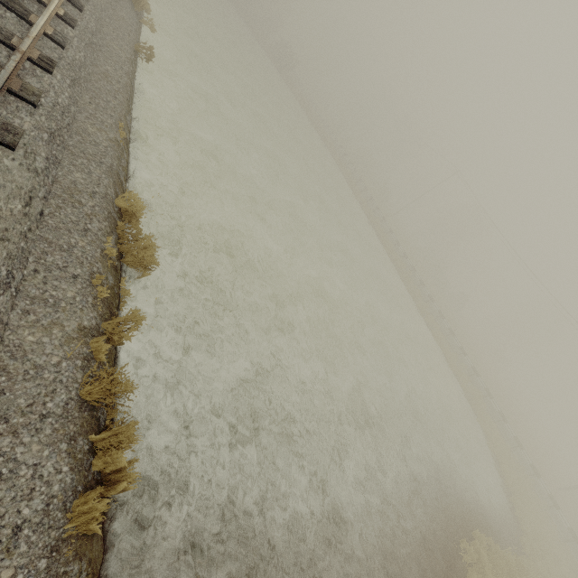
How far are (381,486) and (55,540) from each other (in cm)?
823

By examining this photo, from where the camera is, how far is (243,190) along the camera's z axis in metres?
13.3

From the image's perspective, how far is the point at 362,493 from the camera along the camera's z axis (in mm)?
7711

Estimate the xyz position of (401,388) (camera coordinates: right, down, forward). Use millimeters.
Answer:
(5435, 4824, 13969)

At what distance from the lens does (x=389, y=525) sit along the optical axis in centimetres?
780

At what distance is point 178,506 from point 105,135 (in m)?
7.51

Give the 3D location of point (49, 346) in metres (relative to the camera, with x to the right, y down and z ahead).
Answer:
(-3.01, 0.72, 3.63)

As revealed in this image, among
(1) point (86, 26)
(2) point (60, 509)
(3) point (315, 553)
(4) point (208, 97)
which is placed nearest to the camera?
(2) point (60, 509)

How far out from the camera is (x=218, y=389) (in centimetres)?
617

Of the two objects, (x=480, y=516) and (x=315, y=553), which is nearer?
(x=315, y=553)

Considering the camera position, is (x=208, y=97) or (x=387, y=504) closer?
(x=387, y=504)

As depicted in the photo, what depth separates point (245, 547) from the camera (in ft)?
15.7

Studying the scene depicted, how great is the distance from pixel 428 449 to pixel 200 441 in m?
11.2

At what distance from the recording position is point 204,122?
46.2 feet

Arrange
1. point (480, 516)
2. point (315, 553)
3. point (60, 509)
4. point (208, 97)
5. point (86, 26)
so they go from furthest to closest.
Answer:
point (208, 97) > point (480, 516) > point (86, 26) > point (315, 553) > point (60, 509)

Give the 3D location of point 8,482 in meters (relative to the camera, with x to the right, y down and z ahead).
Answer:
(-2.72, 1.88, 2.81)

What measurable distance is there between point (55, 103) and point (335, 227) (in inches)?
713

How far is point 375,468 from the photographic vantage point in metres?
8.77

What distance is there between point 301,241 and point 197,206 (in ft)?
21.6

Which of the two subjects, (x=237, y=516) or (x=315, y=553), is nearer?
(x=237, y=516)

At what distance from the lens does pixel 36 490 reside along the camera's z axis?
115 inches
